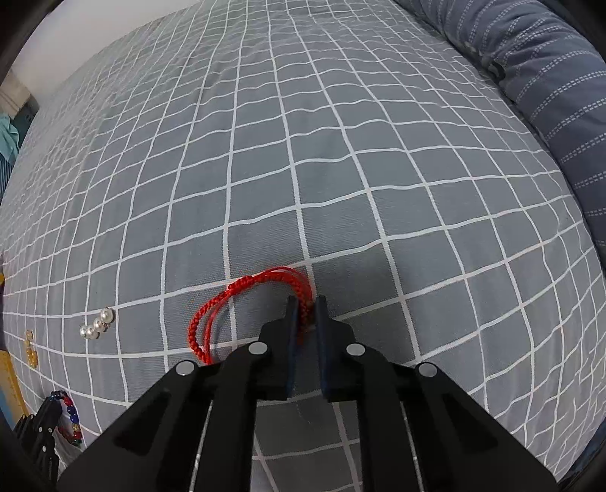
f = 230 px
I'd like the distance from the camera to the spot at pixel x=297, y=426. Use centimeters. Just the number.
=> 9.8
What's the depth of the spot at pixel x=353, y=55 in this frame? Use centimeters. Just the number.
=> 24.0
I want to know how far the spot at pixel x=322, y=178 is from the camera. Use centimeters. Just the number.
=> 15.8
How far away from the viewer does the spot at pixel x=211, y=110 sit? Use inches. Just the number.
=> 8.1
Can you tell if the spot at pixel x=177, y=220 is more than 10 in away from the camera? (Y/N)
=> N.
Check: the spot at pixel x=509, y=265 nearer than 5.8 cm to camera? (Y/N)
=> N.
